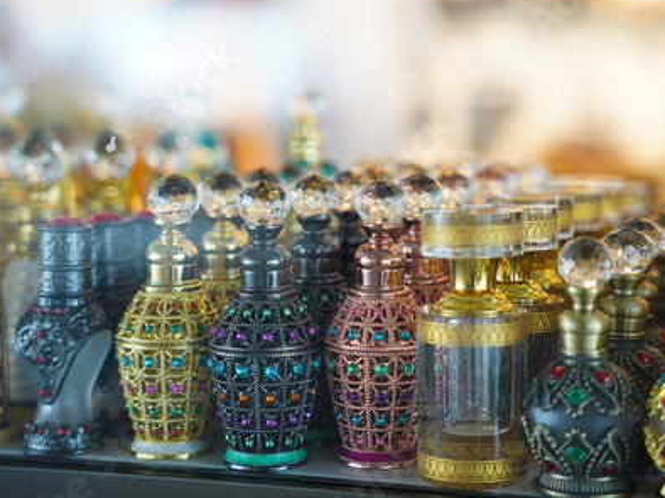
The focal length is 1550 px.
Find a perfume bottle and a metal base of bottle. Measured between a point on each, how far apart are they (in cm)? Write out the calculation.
Perfume bottle: pixel (264, 346), depth ≈ 52.0 cm
Metal base of bottle: pixel (265, 460), depth ≈ 52.8 cm
Gap across the image ≈ 3.9 cm
Depth gap = 52.8 - 52.0 = 0.8 cm
Total distance = √(gap across the image² + depth gap²) = √(3.9² + 0.8²) = 4.0 cm
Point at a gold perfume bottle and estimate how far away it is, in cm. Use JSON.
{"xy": [169, 338], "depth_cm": 53.7}
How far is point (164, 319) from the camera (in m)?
0.54
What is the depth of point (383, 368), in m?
0.52
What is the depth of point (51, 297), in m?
0.56
